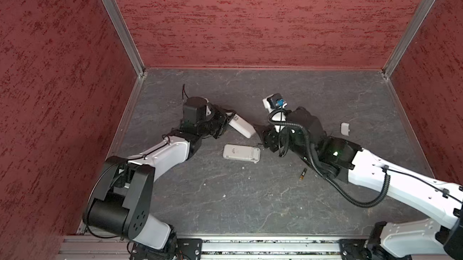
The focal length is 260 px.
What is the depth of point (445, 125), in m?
0.911
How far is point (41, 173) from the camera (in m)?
0.688
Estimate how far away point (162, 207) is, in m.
0.837
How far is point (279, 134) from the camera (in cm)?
65.1
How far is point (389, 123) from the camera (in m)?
1.056
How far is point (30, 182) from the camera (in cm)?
65.5
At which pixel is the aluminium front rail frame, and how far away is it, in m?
(78, 253), 0.765 m
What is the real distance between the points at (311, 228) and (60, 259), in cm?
73.6
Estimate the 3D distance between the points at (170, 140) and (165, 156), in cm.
6.7
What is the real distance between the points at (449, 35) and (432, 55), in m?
0.103
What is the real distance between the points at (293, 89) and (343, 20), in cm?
35.5
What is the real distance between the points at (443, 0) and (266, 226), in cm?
99.3
